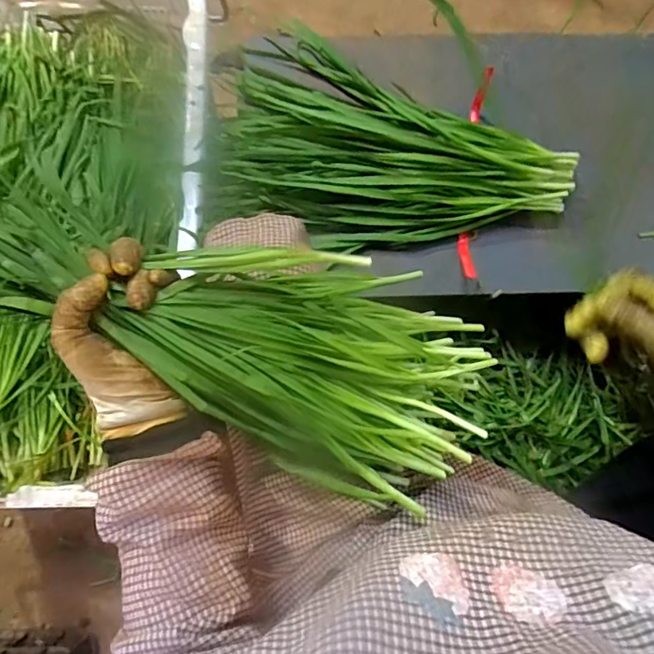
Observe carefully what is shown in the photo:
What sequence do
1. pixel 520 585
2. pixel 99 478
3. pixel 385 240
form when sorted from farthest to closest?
pixel 385 240 → pixel 99 478 → pixel 520 585

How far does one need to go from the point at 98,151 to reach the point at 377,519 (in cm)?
57.0

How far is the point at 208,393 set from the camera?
1.248 ft

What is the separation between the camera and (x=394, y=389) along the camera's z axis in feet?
1.332

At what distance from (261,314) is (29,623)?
832mm

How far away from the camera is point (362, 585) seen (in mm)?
267

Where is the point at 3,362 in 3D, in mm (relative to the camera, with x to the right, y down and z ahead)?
(-370, 40, 570)

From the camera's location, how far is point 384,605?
253 mm

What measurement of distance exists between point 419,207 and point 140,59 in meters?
0.455

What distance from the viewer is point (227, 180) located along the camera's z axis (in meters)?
0.621

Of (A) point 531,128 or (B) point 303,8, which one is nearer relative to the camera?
(A) point 531,128

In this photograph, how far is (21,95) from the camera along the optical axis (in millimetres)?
665

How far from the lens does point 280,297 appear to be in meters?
0.412

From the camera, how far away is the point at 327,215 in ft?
2.060

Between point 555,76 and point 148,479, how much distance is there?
0.754 meters

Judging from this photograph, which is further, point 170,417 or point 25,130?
point 25,130

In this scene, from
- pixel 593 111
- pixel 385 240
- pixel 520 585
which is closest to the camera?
pixel 520 585

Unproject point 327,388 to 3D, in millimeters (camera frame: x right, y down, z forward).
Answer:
(0, 48, 390)

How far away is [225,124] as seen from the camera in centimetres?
63.9

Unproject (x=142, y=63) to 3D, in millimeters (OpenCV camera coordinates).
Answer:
(-263, -375, 708)

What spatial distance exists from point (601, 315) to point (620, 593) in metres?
0.211

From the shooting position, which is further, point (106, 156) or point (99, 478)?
point (106, 156)

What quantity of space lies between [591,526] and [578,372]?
1.686ft
